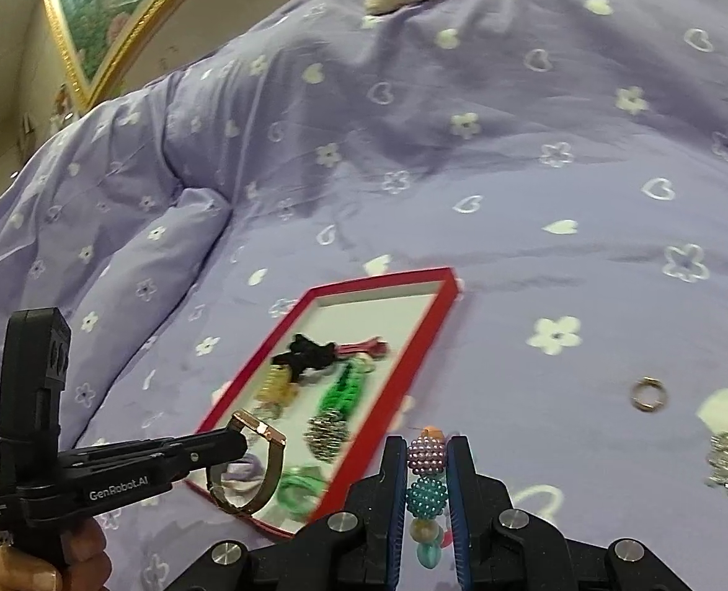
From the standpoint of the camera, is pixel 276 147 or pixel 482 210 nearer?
pixel 482 210

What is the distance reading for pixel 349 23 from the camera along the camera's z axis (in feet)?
1.750

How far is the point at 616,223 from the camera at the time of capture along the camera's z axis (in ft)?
1.071

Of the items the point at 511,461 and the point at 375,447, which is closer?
the point at 511,461

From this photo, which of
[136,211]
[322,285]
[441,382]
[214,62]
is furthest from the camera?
[136,211]

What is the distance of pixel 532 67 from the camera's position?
43.7cm

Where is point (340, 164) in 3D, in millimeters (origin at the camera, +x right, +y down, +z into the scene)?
(-45, -222, 621)

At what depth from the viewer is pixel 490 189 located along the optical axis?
47.1 cm

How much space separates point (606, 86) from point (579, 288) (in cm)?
32.7

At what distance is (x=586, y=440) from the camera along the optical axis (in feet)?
0.620

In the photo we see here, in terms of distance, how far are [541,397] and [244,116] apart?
728 mm

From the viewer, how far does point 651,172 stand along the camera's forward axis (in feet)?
1.144

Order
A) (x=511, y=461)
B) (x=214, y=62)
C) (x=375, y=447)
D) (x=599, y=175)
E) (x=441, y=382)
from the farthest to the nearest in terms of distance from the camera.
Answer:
(x=214, y=62)
(x=599, y=175)
(x=441, y=382)
(x=375, y=447)
(x=511, y=461)

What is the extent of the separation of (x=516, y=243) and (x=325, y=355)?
230 millimetres

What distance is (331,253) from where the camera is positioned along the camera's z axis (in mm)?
576

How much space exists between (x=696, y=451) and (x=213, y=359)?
1.790 ft

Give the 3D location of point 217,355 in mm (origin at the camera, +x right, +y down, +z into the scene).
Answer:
(-208, 79, 508)

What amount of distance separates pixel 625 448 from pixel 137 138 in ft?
3.801

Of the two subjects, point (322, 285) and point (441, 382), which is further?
point (322, 285)

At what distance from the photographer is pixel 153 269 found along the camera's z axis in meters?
0.715

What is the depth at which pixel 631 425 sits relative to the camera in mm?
180

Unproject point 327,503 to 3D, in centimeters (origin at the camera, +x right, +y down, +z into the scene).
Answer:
(-2.6, 12.8, 21.2)

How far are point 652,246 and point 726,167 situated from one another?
20.5 cm
